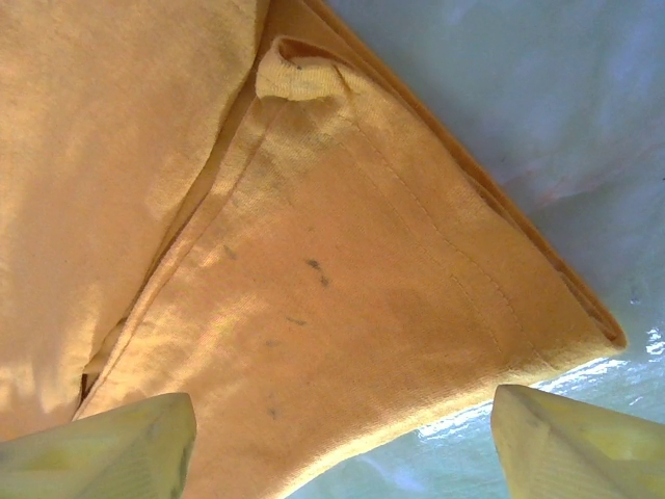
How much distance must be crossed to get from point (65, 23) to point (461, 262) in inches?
6.34

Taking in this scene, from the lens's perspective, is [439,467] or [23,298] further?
[23,298]

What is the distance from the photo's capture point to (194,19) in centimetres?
12.0

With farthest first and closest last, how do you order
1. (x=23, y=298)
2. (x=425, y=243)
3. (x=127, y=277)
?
(x=23, y=298) > (x=127, y=277) > (x=425, y=243)

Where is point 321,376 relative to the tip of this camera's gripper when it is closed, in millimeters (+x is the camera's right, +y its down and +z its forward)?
(-7, 8, 49)

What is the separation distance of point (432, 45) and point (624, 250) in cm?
6.5

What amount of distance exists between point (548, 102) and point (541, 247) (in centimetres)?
3.4

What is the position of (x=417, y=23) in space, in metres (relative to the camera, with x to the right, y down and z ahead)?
(0.019, -0.053, 0.094)

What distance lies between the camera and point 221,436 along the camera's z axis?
0.180m

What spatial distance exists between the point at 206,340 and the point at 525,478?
0.127 meters

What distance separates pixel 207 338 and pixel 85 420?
0.090 metres

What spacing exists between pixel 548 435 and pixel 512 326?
0.036 metres

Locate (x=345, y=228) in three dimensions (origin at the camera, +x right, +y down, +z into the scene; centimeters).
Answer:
(0.3, -0.7, 12.1)

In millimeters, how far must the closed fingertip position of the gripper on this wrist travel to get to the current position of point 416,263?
44

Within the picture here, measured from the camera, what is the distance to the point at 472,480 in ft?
0.441

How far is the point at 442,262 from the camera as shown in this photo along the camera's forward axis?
4.35 inches

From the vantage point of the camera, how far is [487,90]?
0.093m

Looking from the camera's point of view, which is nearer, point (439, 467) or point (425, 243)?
point (425, 243)

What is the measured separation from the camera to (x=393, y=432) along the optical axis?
13.1 cm

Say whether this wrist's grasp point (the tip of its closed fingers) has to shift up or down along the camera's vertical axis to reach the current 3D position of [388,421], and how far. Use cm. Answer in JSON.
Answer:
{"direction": "down", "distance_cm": 1.9}

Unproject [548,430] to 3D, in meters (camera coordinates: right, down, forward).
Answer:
(0.037, 0.032, 0.070)

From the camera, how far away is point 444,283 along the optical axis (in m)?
0.112

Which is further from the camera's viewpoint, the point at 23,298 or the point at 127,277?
the point at 23,298

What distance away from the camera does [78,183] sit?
0.175 metres

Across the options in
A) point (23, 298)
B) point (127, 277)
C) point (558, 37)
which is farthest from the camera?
point (23, 298)

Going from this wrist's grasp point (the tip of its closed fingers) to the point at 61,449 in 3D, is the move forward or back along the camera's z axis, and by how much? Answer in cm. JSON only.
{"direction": "back", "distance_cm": 2.2}

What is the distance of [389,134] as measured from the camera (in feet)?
0.340
